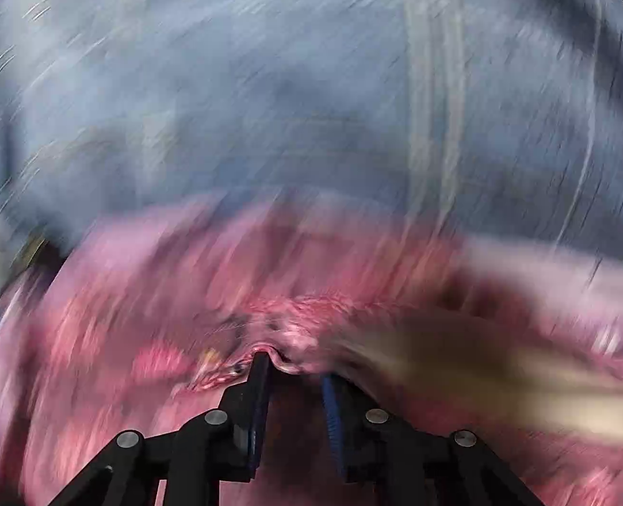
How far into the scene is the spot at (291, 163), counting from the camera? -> 5.0 inches
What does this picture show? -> A blurry close-up shows a black two-fingered gripper at pink patterned fabric, with blue fabric behind it.
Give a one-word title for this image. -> Fabrics
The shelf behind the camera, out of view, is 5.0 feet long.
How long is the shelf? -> The shelf is 5.0 feet long.
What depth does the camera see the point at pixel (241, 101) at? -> 4.6 inches
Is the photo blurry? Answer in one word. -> Yes
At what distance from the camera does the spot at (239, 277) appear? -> 5.1 inches
